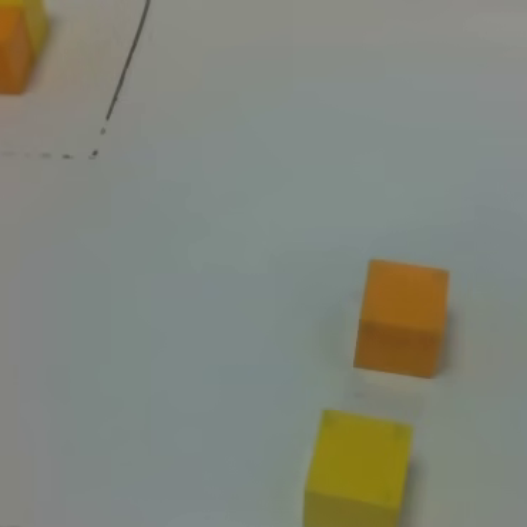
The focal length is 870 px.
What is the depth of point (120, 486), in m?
0.399
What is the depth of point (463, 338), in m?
0.459
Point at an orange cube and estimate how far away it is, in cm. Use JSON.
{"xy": [402, 316], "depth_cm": 41.5}
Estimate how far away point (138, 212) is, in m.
0.519
